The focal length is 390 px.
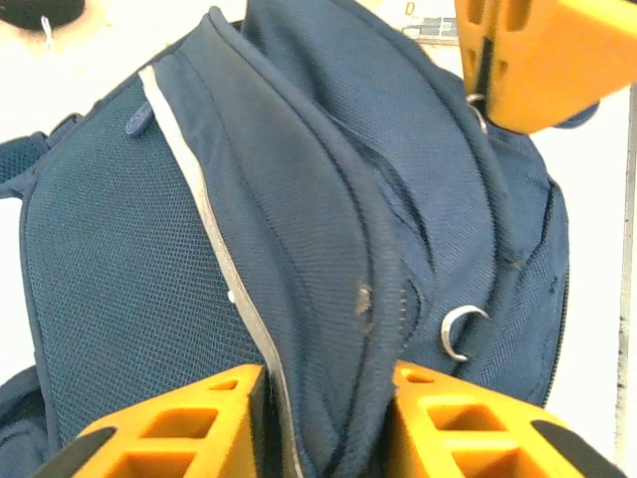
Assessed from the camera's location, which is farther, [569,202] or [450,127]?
[569,202]

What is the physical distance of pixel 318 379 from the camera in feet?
0.255

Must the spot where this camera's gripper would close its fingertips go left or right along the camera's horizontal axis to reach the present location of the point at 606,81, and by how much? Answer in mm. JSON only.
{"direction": "right", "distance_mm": 57}

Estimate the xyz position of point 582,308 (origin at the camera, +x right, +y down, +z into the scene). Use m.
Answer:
(0.165, 0.043, 0.238)

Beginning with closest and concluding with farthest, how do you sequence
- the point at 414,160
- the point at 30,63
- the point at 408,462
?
the point at 408,462, the point at 414,160, the point at 30,63

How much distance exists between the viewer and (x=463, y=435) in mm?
59

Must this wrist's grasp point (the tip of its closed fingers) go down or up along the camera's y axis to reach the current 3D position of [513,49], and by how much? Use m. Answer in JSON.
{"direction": "up", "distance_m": 0.073}

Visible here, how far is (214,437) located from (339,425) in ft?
0.075

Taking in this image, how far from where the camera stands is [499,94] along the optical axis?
88 mm

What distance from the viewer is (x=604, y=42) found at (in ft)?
0.237

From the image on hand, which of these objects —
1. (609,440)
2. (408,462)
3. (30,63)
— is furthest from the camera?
(30,63)

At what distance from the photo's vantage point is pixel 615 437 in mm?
206

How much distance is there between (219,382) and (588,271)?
0.258m

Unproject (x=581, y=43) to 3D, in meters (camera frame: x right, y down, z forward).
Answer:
(0.050, -0.037, 0.073)

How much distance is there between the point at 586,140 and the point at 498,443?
31.5cm

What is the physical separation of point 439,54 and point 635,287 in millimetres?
243

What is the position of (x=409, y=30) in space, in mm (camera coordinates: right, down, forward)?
(90, -199, 369)

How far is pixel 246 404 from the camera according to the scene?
71mm

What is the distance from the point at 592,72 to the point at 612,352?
213 mm

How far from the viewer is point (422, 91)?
10.5cm

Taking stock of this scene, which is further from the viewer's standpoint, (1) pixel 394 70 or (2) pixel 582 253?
(2) pixel 582 253

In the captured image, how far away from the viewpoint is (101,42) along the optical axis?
422mm

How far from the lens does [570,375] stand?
22.1cm

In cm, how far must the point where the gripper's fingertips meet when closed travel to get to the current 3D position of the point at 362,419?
2.7

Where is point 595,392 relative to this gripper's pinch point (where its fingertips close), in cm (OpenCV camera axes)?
(15.5, 5.2, 12.3)

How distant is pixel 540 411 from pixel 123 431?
0.069 m
